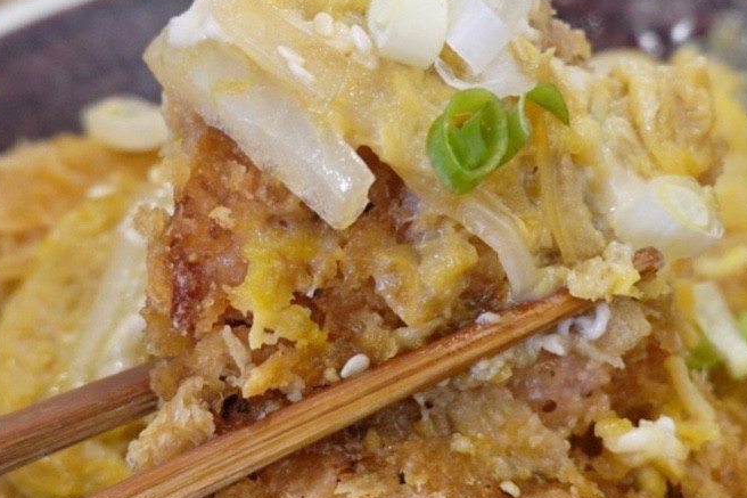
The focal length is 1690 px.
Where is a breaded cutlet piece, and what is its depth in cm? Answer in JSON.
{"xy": [413, 476], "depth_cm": 18.3}
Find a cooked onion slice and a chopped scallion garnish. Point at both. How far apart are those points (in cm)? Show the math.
Cooked onion slice: at (270, 129), depth: about 17.7 cm
Chopped scallion garnish: at (483, 133), depth: about 17.7 cm
Gap in the image plane: about 2.2 cm
Depth gap = 17.7 - 17.7 = 0.0 cm
Straight-line distance = sqrt(gap in the image plane^2 + depth gap^2) = sqrt(2.2^2 + 0.0^2) = 2.2 cm
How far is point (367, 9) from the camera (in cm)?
18.2
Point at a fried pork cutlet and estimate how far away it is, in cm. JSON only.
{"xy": [388, 282], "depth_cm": 18.2}
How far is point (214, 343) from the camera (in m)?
0.18
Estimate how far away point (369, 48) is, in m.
0.18
